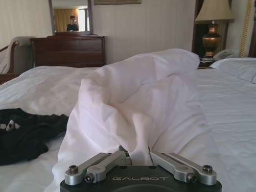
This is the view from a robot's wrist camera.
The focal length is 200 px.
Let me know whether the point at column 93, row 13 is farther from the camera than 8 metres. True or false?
False.
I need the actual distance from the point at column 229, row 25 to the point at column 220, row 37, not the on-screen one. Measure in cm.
It's about 24.8 centimetres.
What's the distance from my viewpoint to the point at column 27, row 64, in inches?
Its depth is about 129.0 inches.
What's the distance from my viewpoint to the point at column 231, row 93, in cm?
Maybe 115.2 centimetres.
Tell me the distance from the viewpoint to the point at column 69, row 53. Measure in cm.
Maybe 317.4 centimetres.
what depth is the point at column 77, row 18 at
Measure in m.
It's 3.447 metres away.
